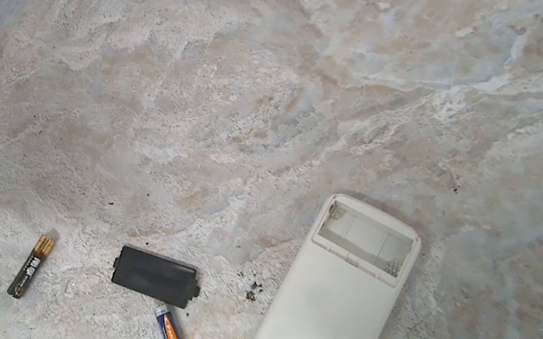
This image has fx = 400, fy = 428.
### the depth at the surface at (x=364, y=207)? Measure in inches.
approx. 9.7 inches

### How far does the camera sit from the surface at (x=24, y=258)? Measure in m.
approx. 0.259 meters

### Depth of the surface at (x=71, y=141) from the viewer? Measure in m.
approx. 0.290 meters

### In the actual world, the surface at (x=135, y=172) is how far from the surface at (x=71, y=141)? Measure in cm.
approx. 6.2 centimeters

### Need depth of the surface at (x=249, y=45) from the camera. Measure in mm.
approx. 309 millimeters

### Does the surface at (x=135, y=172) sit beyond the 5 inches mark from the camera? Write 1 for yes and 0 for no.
1

